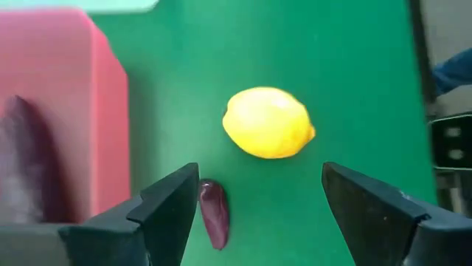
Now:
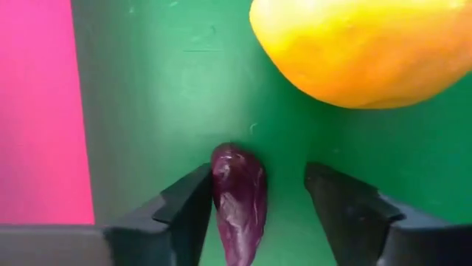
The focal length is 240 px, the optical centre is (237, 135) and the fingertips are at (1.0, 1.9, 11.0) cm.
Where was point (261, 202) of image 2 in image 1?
[225, 206]
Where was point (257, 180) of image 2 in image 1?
[220, 194]
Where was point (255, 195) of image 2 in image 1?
[221, 202]
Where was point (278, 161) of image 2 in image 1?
[232, 188]
